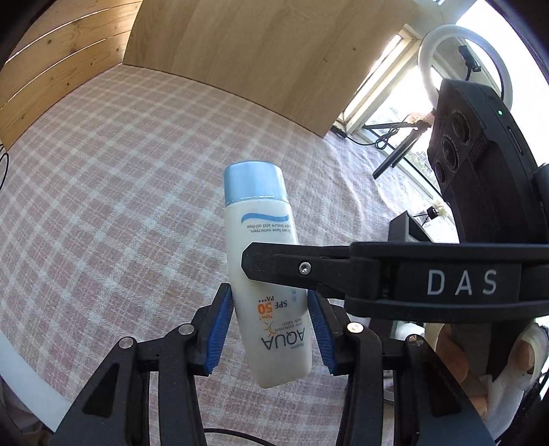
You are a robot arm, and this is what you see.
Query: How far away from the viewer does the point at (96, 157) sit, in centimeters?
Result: It's 20 centimeters away.
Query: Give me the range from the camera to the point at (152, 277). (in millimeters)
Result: It's roughly 179 millimeters from the lens.
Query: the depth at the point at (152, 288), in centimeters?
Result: The depth is 18 centimeters.
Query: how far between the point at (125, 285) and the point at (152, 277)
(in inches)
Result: Estimated: 1 inch.
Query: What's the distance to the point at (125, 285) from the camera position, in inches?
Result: It's about 6 inches away.
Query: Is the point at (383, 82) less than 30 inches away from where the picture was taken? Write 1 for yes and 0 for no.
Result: 1
